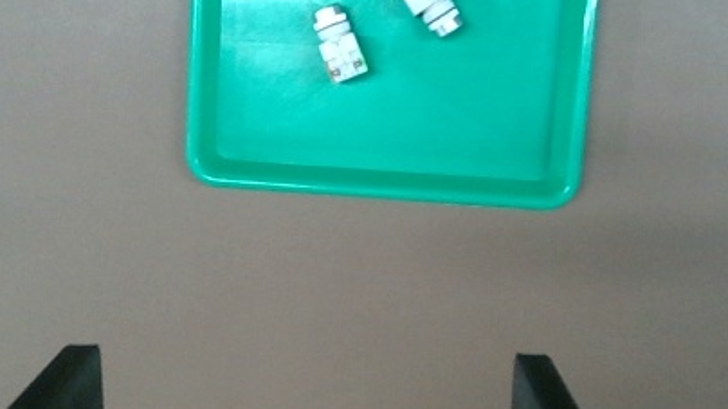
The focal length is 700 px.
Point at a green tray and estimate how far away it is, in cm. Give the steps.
Location: (473, 114)
Opposite edges: (191, 38), (589, 58)
Apparent size = √((589 − 191)² + (58 − 38)²) = 399 px
Real size ≈ 33.5 cm
Distance from the camera = focal length × real size / apparent size = 700 × 33.5 / 399 = 58.8 cm
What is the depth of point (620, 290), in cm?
62.7
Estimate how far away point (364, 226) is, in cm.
63.1
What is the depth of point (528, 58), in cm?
60.4
